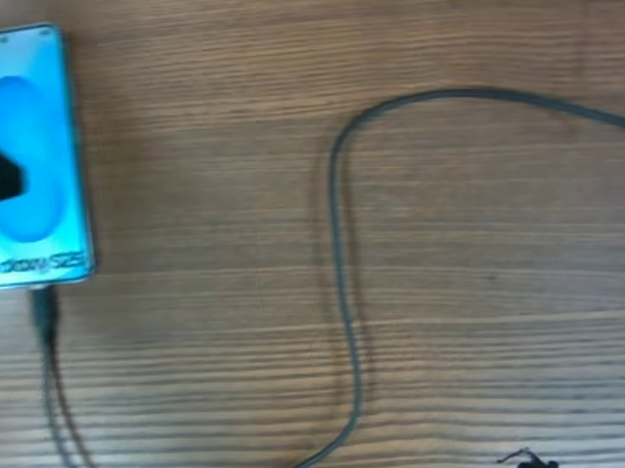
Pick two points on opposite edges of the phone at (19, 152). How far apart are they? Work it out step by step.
Physical size ≈ 14.5 cm
Endpoints: (1, 31), (39, 284)
Size in the image = √((39 - 1)² + (284 - 31)²) = 256 px
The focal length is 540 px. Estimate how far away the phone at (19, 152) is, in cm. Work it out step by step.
Depth = focal length · physical size / size in the image = 540 · 14.5 / 256 = 30.6 cm
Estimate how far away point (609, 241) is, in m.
0.292
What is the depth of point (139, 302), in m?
0.320
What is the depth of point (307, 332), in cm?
31.3
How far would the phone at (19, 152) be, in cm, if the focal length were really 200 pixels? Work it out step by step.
Depth = focal length · physical size / size in the image = 200 · 14.5 / 256 = 11.3 cm
